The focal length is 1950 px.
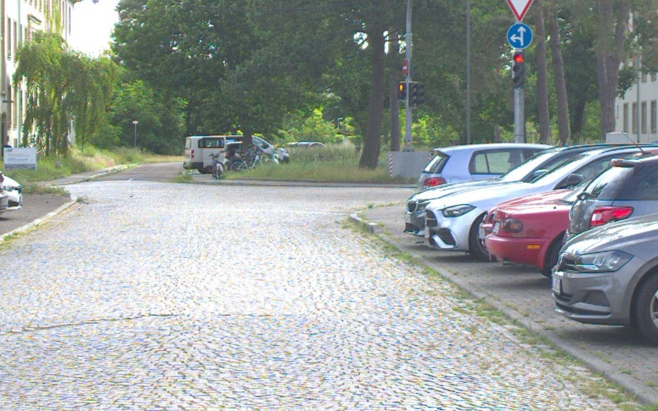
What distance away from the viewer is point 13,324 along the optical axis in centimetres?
1604

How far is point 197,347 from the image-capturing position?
14015mm

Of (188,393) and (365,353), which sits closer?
(188,393)

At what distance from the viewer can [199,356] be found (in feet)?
44.4

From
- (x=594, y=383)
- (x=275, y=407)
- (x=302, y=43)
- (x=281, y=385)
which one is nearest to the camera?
(x=275, y=407)

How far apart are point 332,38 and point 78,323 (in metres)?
56.2

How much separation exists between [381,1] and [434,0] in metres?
2.93

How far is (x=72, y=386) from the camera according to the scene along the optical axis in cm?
1192

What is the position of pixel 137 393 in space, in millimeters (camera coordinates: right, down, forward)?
(-1158, 1127, 11703)

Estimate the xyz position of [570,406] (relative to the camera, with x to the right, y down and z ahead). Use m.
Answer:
(1.47, 1.21, 11.89)

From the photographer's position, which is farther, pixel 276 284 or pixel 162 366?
pixel 276 284

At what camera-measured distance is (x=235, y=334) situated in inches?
589

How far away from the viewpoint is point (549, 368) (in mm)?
13909

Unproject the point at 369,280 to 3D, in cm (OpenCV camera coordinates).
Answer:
(45, 83, 2174)

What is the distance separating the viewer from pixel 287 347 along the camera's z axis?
14223 millimetres

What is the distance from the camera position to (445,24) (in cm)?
7004

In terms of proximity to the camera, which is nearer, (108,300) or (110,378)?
(110,378)

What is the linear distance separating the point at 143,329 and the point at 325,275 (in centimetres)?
671

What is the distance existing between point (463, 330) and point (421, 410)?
4866 mm

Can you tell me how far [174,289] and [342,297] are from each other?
1792 millimetres

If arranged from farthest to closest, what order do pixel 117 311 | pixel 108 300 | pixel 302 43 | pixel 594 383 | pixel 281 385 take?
pixel 302 43
pixel 108 300
pixel 117 311
pixel 594 383
pixel 281 385

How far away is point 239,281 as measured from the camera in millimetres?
20607

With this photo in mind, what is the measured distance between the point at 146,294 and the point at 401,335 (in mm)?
3958
